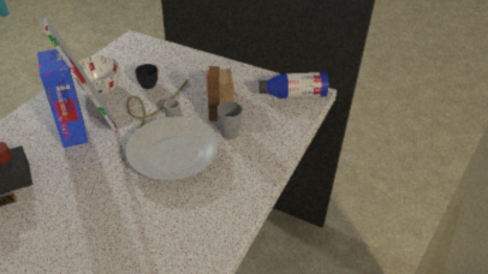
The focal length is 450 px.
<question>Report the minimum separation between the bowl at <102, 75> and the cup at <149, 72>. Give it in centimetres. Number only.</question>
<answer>3.1</answer>
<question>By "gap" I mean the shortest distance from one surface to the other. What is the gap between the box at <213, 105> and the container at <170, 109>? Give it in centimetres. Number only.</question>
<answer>6.0</answer>
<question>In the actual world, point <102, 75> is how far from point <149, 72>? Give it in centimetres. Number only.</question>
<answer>10.7</answer>
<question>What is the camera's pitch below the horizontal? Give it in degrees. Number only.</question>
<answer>42</answer>
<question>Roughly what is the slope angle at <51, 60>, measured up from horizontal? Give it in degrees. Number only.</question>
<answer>0</answer>
